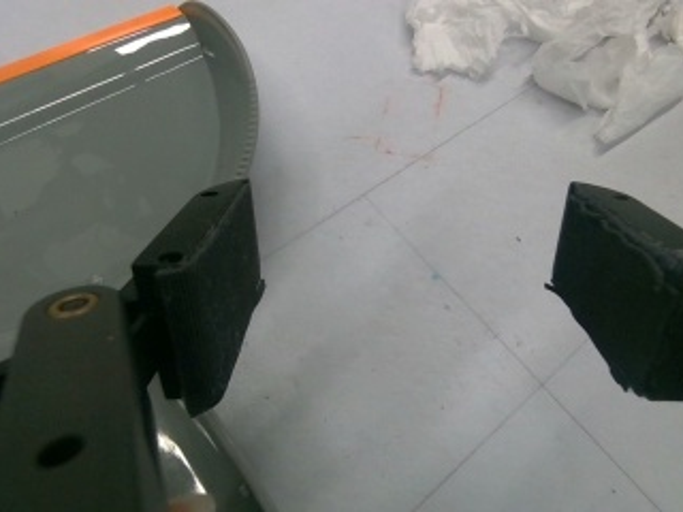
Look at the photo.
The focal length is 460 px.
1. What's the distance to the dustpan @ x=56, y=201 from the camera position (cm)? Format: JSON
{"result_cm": 17.7}
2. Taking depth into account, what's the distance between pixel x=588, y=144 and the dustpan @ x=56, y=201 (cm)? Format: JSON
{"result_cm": 21.1}
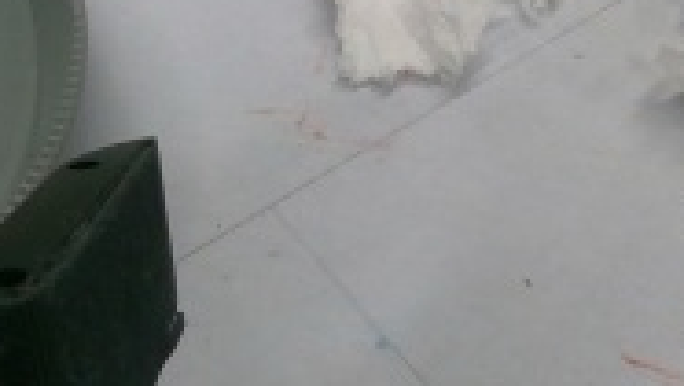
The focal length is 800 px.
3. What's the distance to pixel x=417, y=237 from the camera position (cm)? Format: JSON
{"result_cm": 18.2}
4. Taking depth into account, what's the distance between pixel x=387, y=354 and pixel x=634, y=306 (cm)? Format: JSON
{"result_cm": 5.6}
